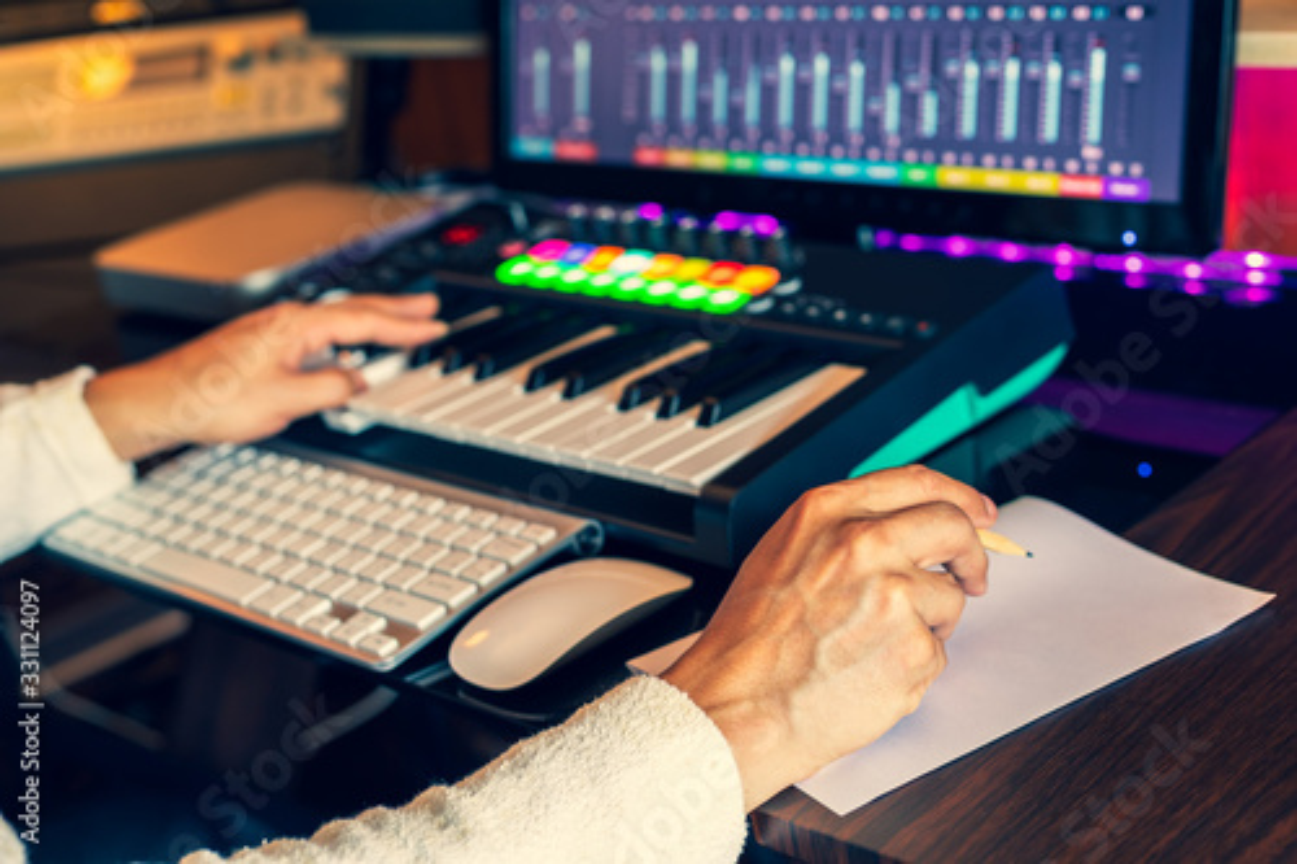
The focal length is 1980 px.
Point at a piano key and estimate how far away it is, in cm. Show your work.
Pixel: (514, 400)
Edges: (455, 439), (610, 333)
Size in pixels = sqrt((610 - 455)**2 + (439 - 333)**2) = 188 px
Physical size ~ 9.7 cm
Distance = focal length * physical size / size in pixels = 1980 * 9.7 / 188 = 102.2 cm
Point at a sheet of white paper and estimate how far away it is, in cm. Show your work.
Pixel: (1038, 644)
Edges: (810, 795), (1168, 561)
Size in pixels = sqrt((1168 - 810)**2 + (795 - 561)**2) = 428 px
Physical size ~ 17.8 cm
Distance = focal length * physical size / size in pixels = 1980 * 17.8 / 428 = 82.3 cm
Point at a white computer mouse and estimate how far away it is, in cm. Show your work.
Pixel: (559, 618)
Edges: (452, 665), (688, 577)
Size in pixels = sqrt((688 - 452)**2 + (665 - 577)**2) = 252 px
Physical size ~ 10.9 cm
Distance = focal length * physical size / size in pixels = 1980 * 10.9 / 252 = 85.6 cm
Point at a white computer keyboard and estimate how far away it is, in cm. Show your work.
Pixel: (320, 548)
Edges: (50, 533), (595, 548)
Size in pixels = sqrt((595 - 50)**2 + (548 - 533)**2) = 545 px
Physical size ~ 26.2 cm
Distance = focal length * physical size / size in pixels = 1980 * 26.2 / 545 = 95.2 cm
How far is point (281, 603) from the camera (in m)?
0.91
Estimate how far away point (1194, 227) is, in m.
1.01
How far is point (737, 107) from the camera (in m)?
1.19
